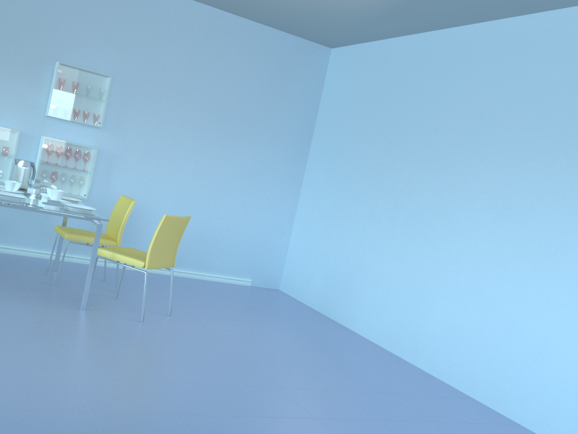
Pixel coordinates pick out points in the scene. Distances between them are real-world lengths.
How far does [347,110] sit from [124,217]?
7.88ft

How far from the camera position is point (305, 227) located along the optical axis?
6388mm

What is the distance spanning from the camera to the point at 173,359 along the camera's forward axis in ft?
11.3

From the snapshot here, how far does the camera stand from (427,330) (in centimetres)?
453

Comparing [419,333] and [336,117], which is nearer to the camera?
[419,333]

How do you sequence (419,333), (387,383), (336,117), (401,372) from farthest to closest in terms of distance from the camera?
(336,117)
(419,333)
(401,372)
(387,383)

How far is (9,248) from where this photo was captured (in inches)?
211

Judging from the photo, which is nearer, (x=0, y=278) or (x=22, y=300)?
(x=22, y=300)

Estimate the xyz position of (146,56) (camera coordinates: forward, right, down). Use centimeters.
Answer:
(569, -125, -142)

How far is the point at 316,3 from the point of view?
5144 millimetres

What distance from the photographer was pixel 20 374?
2736mm

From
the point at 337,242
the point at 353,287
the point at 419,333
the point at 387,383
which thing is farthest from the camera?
the point at 337,242

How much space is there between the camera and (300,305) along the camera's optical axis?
19.7 ft

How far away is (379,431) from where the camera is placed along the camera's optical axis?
3056mm

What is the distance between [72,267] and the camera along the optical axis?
5.36 m

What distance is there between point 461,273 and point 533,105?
3.80ft

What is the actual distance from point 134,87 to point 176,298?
193cm

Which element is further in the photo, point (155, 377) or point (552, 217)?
point (552, 217)

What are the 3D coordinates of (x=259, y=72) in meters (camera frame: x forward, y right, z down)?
(6.22, -0.28, -1.39)

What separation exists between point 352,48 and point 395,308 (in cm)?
265

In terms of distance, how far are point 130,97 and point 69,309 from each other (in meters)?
2.34

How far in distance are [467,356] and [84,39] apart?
155 inches

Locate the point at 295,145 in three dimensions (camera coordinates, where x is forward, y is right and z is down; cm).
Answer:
(652, 6, -72)
